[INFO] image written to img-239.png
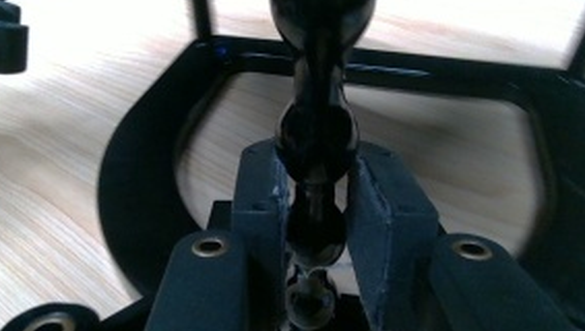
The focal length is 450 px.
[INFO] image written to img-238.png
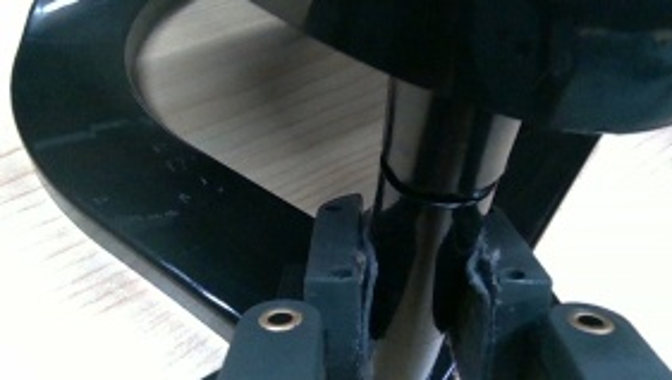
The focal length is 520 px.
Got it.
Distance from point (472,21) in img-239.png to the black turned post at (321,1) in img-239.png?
35.1 cm

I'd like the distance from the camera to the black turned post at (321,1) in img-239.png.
7.3 cm

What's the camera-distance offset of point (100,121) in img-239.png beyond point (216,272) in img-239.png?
20.9 cm

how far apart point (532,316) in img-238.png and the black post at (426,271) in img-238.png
1.8 cm

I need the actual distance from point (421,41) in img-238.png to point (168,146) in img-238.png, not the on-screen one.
10.5 cm

